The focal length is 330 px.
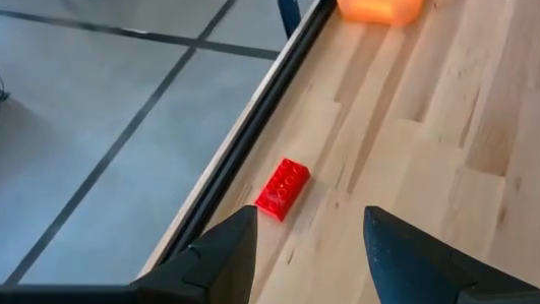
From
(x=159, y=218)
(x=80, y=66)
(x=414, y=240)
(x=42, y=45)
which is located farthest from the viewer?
(x=42, y=45)

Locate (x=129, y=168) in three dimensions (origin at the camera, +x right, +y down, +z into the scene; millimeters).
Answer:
(-706, 84, 1691)

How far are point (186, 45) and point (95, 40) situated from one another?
0.87m

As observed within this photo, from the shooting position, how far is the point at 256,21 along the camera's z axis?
208.1 centimetres

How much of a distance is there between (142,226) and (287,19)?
3.985 feet

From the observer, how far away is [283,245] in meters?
0.33

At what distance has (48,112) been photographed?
2.18 m

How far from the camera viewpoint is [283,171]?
1.179 feet

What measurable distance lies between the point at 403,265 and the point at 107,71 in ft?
8.26

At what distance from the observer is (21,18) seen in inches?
122.25

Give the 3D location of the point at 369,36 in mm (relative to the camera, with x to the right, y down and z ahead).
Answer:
(141, -163, 465)

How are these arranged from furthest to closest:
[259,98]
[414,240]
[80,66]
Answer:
[80,66] > [259,98] > [414,240]

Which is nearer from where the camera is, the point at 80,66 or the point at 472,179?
the point at 472,179

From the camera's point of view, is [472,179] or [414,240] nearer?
[414,240]

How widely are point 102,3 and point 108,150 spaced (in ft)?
5.54

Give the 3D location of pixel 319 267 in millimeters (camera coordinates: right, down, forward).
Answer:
(48, 111, 309)

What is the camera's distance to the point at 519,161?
1.008 feet

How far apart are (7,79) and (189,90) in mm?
1645

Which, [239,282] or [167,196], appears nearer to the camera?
[239,282]

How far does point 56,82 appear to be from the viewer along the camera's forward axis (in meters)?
2.35

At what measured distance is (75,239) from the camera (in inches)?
60.72

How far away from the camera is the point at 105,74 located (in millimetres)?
2244

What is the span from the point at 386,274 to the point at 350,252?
236 mm
